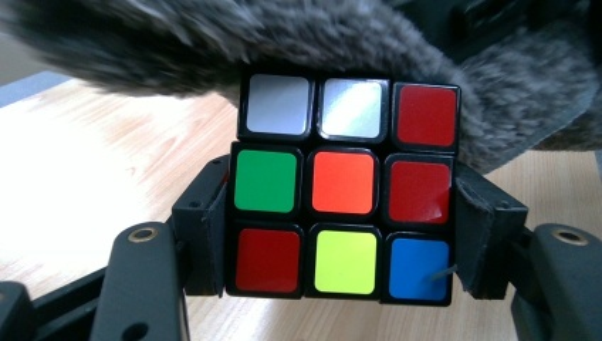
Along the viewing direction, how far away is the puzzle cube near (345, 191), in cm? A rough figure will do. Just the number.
9
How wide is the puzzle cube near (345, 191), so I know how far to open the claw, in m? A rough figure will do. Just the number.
0.06
